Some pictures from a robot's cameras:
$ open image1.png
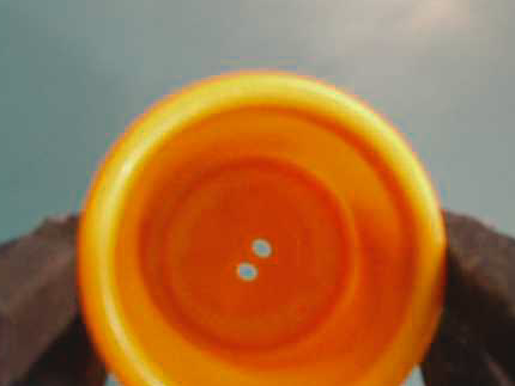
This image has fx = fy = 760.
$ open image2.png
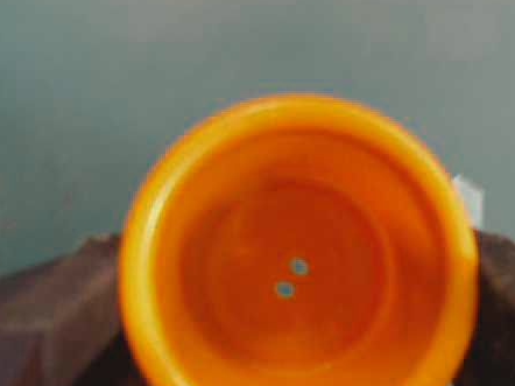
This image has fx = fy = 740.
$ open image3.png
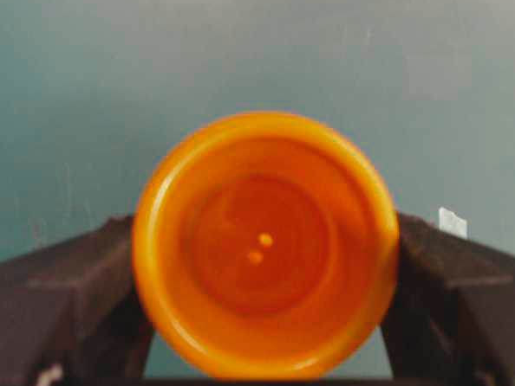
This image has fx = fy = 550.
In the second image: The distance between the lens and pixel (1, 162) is 0.291 m.
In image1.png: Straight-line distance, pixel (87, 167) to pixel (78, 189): 0.008 m.
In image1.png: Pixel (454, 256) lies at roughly 0.114 m from the camera.
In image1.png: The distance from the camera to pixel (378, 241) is 0.135 m.
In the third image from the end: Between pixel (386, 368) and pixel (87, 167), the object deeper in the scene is pixel (87, 167).
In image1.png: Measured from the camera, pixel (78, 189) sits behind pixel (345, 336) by 0.133 m.
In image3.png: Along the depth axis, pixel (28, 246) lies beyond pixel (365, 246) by 0.112 m.
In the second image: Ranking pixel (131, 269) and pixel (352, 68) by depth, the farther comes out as pixel (352, 68).
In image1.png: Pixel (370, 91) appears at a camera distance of 0.289 m.
